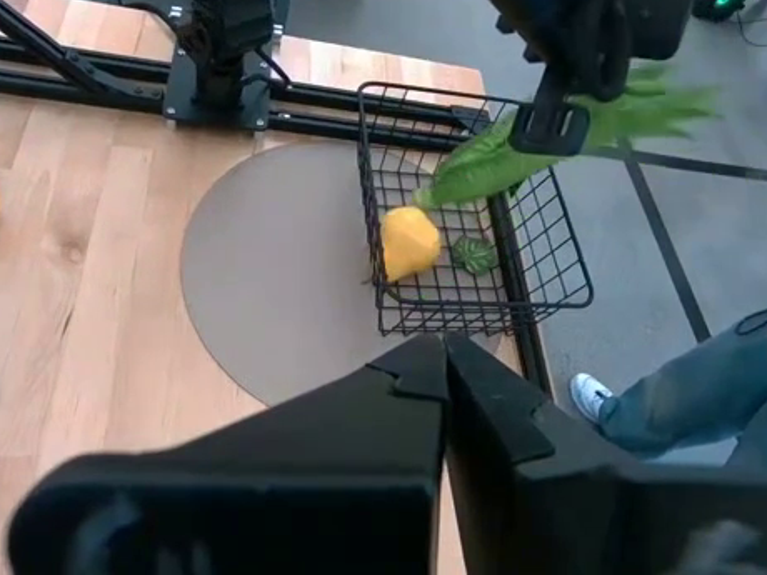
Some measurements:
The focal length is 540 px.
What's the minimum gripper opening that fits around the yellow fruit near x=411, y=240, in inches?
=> About 2.6 in across.
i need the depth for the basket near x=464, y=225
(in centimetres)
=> Maybe 70.7 cm.
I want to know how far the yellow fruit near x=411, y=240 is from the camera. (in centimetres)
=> 59.0 cm from the camera.
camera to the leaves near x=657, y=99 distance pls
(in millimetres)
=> Depth: 411 mm.
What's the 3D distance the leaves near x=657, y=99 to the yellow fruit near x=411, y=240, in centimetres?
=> Straight line: 27.1 cm.
